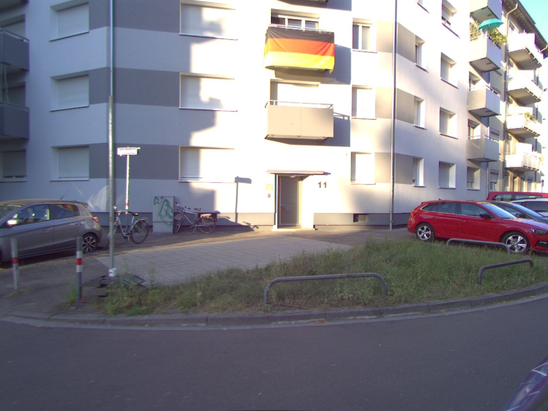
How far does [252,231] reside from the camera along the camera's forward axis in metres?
13.6

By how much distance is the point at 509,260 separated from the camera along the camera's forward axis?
755 centimetres

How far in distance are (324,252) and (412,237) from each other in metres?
4.66

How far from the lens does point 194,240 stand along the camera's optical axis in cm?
1113

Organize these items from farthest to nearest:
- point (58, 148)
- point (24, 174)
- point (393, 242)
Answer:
point (24, 174) → point (58, 148) → point (393, 242)

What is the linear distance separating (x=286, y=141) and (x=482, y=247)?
312 inches

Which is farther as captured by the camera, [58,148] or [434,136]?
[434,136]

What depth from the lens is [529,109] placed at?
1001 inches

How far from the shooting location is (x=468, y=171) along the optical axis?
20.4m

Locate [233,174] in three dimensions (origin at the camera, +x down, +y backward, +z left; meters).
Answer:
(-1.22, -14.13, 1.68)

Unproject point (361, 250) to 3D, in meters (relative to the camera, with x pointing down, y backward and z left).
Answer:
(1.11, -8.75, -2.24)

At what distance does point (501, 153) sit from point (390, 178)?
11092mm

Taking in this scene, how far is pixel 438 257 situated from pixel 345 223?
24.8ft

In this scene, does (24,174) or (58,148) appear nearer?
(58,148)

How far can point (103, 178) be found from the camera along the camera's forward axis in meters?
13.0

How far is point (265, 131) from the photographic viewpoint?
1396cm

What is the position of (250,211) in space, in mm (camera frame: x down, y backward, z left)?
(218, -13986, 986)

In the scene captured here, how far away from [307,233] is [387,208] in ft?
14.4

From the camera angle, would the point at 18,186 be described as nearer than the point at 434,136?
Yes

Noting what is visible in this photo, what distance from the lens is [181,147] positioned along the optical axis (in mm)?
13746

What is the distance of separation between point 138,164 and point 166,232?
9.05 ft

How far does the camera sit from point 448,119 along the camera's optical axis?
19254 millimetres

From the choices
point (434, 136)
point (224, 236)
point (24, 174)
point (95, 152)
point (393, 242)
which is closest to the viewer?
point (393, 242)
